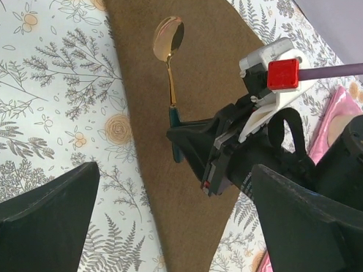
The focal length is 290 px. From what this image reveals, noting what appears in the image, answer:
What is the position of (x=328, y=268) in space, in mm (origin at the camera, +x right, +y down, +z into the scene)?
(39, 35, 76)

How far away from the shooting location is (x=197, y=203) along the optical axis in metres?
0.44

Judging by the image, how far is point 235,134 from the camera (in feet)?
0.79

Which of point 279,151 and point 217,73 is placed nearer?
point 279,151

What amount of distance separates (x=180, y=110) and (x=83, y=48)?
154 millimetres

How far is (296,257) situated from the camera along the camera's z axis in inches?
3.81

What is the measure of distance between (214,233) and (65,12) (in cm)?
37.5

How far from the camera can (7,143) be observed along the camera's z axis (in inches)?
11.82

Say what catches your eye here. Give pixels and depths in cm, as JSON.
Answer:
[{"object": "napkin", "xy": [197, 251], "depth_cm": 44.1}, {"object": "spoon", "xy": [167, 59], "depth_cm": 29.4}]

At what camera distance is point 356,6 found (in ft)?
1.72

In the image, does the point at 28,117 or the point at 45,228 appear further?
the point at 28,117

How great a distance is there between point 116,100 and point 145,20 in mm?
114

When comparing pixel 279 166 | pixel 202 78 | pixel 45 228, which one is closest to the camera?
pixel 45 228

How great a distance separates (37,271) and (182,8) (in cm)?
39.4

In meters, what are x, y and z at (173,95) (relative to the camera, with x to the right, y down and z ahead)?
(-0.009, -0.050, 0.354)

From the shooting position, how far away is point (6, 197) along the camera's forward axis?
0.991ft

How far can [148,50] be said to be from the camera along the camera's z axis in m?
0.38

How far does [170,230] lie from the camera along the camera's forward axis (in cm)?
40.9
